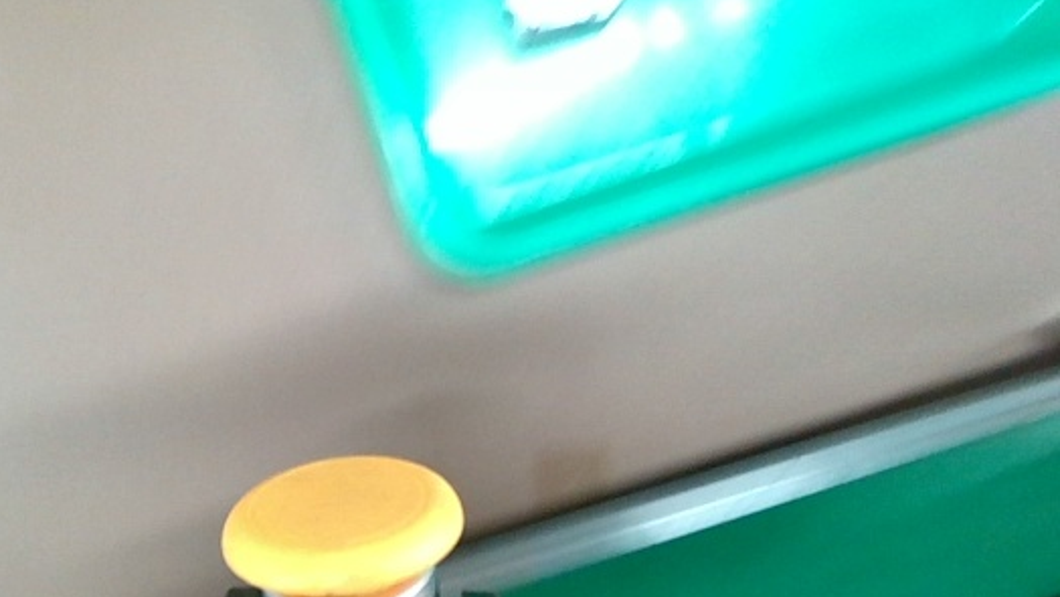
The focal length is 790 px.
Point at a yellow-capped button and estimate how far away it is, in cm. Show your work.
Pixel: (334, 533)
Endpoints: (223, 533), (460, 533)
Size in pixels = 460 - 223 = 237 px
Physical size ≈ 4.1 cm
Distance from the camera = focal length × physical size / size in pixels = 790 × 4.1 / 237 = 13.7 cm
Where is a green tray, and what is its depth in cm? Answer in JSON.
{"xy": [751, 67], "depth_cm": 28.2}
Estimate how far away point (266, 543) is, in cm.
13.1
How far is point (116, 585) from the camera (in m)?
0.327
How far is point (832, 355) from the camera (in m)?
0.297
